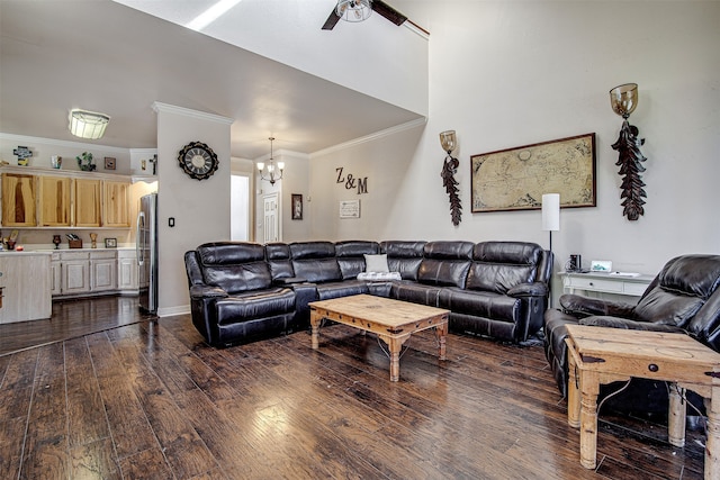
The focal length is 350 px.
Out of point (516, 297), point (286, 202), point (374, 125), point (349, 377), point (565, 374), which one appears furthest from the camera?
point (286, 202)

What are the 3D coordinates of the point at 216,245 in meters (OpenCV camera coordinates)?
(-1.78, 0.07, 4.29)

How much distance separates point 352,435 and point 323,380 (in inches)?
30.1

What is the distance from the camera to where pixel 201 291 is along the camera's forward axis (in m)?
3.47

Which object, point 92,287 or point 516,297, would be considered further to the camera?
point 92,287

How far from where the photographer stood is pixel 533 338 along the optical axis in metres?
3.67

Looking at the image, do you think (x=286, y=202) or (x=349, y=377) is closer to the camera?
(x=349, y=377)

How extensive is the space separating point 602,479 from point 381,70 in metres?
4.68

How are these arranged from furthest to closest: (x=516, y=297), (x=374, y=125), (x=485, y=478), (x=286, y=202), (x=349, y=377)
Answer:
(x=286, y=202) → (x=374, y=125) → (x=516, y=297) → (x=349, y=377) → (x=485, y=478)

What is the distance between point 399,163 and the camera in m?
5.92

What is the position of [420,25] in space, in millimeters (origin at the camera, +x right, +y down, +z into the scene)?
(978, -3493, 5633)

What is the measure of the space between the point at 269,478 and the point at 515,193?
13.5ft

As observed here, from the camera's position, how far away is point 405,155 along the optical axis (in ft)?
19.1

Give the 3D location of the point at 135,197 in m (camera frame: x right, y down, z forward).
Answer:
(-4.45, -0.85, 6.87)

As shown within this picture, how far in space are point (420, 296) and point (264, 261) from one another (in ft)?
6.87

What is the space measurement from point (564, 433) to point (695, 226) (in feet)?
8.65

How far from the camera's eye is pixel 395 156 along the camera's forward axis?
5992mm

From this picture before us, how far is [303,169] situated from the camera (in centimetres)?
775

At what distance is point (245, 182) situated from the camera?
8383mm

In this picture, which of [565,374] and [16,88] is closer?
[565,374]

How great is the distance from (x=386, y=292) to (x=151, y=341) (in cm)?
275

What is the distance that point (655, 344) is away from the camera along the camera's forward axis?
1697 mm

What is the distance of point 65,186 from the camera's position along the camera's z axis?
6.16 metres
